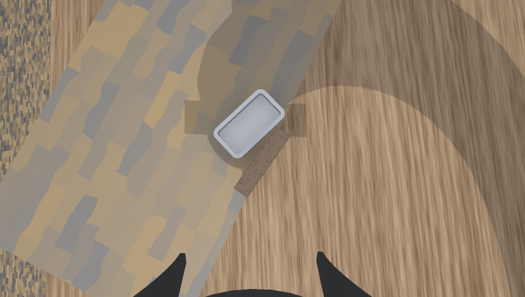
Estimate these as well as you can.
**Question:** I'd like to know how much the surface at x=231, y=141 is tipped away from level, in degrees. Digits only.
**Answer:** 0

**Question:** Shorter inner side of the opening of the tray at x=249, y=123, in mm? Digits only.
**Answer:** 33

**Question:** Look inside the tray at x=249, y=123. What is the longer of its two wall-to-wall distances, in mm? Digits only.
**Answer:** 65

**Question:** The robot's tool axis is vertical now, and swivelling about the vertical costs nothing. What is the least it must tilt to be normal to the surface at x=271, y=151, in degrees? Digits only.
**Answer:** 0

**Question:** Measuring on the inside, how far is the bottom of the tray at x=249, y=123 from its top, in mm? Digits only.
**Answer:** 8

